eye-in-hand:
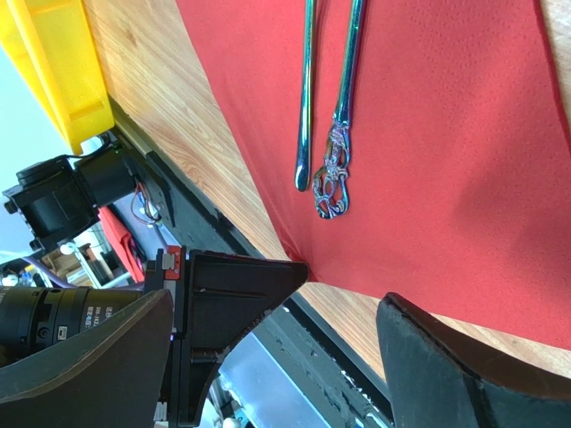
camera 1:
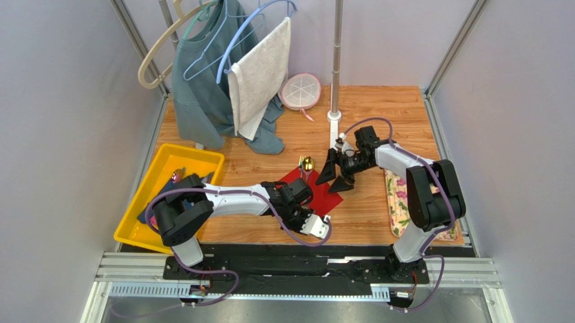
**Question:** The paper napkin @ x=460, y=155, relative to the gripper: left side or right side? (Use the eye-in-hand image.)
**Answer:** right

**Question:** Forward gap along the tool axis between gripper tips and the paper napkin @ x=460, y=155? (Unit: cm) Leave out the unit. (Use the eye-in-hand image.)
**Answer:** 3.9

